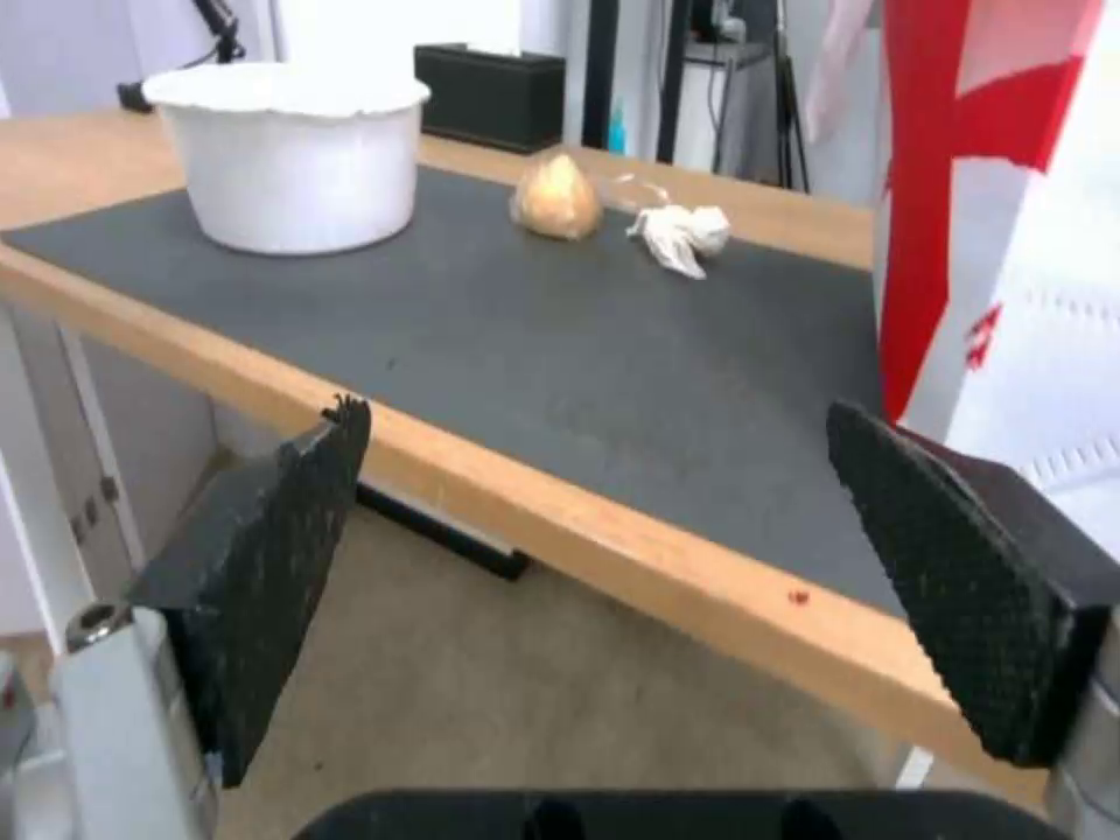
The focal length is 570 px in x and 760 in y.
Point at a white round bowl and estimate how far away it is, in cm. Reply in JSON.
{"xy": [292, 152], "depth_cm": 42.7}
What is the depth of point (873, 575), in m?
0.26
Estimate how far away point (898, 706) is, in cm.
22.9
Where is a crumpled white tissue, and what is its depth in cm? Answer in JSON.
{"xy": [683, 232], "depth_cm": 51.4}
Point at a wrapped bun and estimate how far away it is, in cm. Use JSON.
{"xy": [557, 197], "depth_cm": 53.7}
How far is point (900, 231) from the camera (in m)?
0.29
